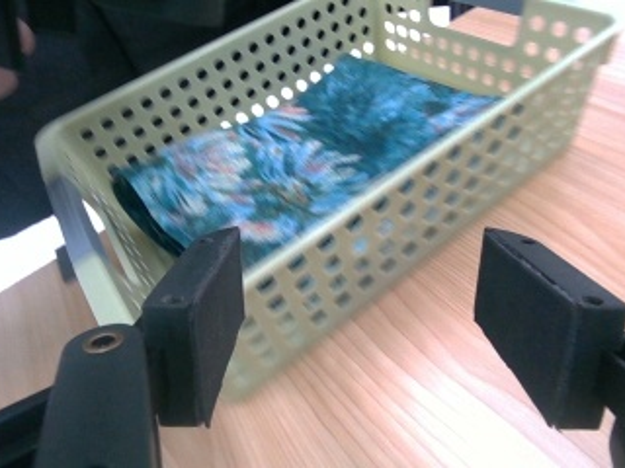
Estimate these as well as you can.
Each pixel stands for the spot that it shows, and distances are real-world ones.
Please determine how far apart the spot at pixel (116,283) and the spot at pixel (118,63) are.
About 99.2 cm.

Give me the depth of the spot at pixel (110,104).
About 28.9 cm.

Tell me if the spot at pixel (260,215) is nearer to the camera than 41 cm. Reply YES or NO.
YES.

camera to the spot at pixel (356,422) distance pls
About 19.3 cm.

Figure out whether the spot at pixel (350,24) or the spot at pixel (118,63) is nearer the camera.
The spot at pixel (350,24).

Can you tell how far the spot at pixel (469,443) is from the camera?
About 17.7 cm.

